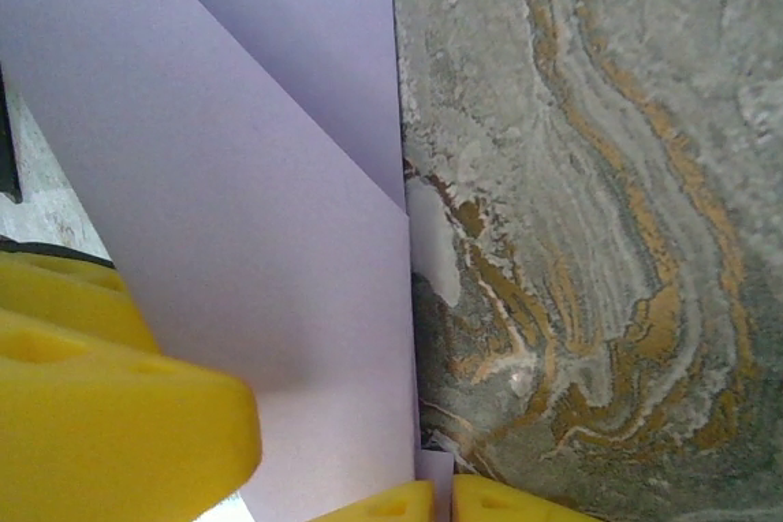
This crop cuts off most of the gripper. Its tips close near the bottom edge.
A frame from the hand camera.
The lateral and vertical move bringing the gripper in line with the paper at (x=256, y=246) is 0.033 metres to the left and 0.040 metres up.
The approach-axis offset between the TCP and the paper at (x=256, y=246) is 0.020 metres.
